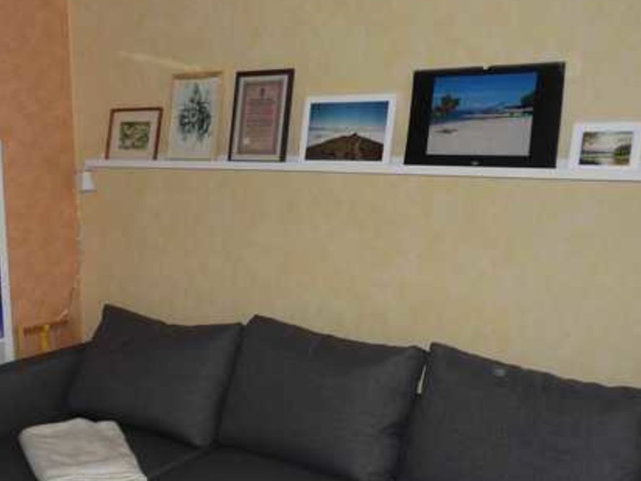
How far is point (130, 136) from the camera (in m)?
3.19
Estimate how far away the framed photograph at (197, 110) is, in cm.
300.2
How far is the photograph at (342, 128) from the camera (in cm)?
264.3
